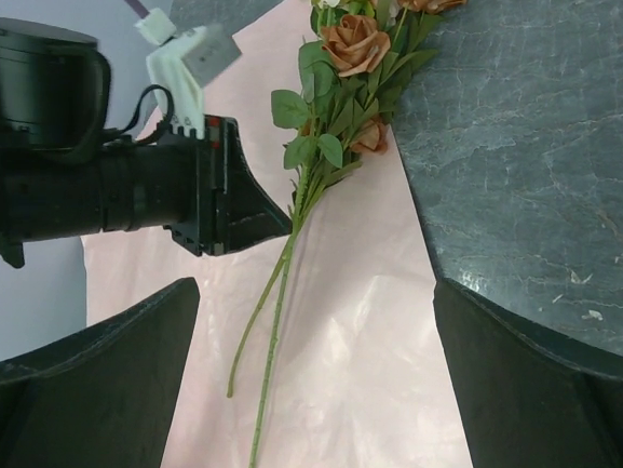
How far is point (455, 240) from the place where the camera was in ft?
1.074

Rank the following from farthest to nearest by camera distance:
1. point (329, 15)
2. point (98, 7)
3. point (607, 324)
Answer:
point (98, 7) → point (329, 15) → point (607, 324)

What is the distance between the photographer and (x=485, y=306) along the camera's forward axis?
111 mm

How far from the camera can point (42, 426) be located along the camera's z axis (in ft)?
0.223

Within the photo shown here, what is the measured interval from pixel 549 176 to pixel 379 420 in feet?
0.761

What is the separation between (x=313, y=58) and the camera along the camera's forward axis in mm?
334

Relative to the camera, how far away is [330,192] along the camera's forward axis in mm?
403

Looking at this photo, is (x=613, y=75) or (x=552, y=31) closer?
(x=613, y=75)

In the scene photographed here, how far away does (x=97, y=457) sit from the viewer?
8.4 centimetres

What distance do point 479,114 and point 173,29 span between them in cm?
23.3

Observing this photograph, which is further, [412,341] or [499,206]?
[412,341]

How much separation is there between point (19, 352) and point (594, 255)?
76.3 cm

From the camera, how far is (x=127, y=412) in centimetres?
9.7

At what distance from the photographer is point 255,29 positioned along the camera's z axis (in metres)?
0.491

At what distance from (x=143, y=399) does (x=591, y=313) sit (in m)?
0.277

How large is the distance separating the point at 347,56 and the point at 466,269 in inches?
7.47

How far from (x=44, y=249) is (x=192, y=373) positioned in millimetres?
336

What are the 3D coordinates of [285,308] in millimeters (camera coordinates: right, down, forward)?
(-26, 74, 423)

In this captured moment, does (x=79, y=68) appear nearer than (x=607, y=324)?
Yes

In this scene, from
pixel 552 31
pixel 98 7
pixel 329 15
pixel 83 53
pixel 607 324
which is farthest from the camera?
pixel 98 7

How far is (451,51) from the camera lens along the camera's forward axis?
34.4 centimetres

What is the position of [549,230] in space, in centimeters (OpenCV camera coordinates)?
(16.5, -0.2, 28.8)

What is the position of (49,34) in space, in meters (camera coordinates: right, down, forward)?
(-0.131, -0.100, 0.210)
